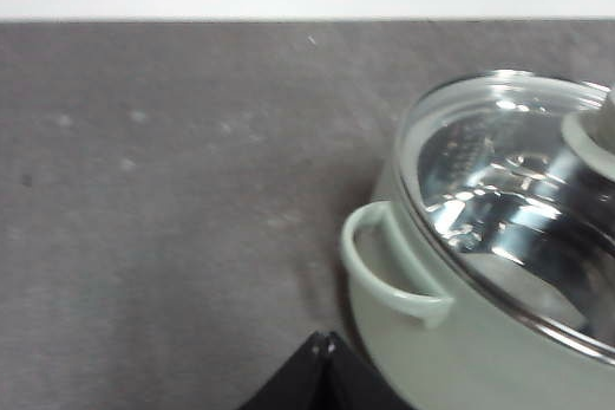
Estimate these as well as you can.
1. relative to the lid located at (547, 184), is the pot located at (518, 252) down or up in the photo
down
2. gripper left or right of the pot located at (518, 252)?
left
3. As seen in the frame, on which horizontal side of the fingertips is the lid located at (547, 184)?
right
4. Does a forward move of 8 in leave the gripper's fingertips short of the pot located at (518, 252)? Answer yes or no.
yes
